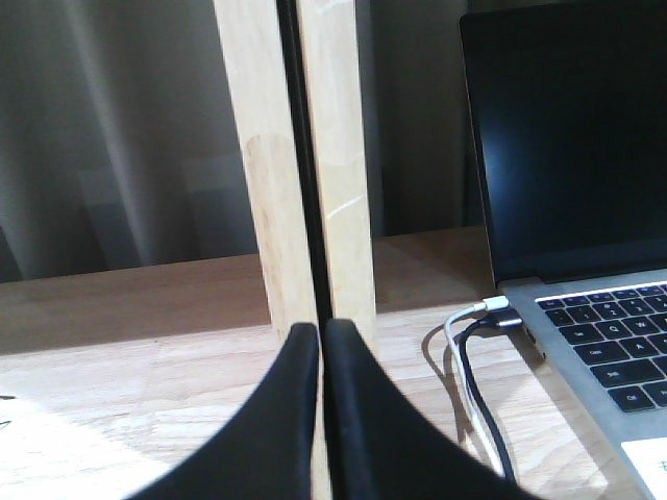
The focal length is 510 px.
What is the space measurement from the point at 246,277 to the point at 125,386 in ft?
0.498

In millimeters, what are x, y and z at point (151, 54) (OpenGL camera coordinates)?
(-172, 176, -526)

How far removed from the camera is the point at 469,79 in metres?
0.409

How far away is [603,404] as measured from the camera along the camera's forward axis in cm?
28.4

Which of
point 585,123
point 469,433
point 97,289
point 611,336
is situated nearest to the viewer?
point 469,433

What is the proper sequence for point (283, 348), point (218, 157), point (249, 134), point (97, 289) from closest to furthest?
1. point (283, 348)
2. point (249, 134)
3. point (97, 289)
4. point (218, 157)

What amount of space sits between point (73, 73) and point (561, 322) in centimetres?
50.1

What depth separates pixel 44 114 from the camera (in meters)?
0.541

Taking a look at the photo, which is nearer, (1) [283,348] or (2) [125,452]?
(1) [283,348]

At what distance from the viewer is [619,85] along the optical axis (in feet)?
1.309

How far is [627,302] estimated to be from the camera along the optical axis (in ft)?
1.186

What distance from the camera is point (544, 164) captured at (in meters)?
0.403

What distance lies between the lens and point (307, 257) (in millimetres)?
173

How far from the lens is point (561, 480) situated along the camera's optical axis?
0.260 metres

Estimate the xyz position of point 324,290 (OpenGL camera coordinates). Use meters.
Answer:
(0.001, -0.021, -0.177)

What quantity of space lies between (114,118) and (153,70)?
0.218 ft

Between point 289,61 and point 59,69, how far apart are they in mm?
466

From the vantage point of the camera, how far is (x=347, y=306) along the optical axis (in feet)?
0.594

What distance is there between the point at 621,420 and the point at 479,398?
0.233 feet

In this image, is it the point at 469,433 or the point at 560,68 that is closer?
the point at 469,433

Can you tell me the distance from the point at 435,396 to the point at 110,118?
1.405 feet

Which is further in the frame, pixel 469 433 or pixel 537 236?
pixel 537 236

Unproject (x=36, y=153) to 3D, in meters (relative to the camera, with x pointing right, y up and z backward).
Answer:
(-0.302, 0.079, -0.554)
